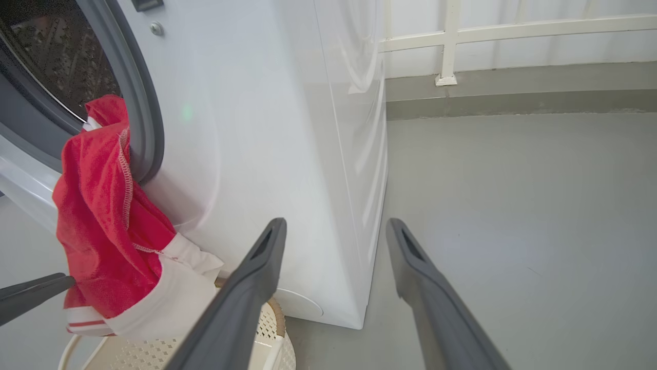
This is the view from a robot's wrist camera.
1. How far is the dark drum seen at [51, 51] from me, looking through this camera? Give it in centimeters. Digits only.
38.5
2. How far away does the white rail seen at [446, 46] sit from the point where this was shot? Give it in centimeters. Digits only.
84.4
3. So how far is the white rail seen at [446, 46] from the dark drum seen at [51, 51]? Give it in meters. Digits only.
1.021
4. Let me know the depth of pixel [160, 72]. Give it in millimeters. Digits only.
181
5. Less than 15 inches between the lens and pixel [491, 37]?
Nope.
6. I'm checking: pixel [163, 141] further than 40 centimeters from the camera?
Nope.
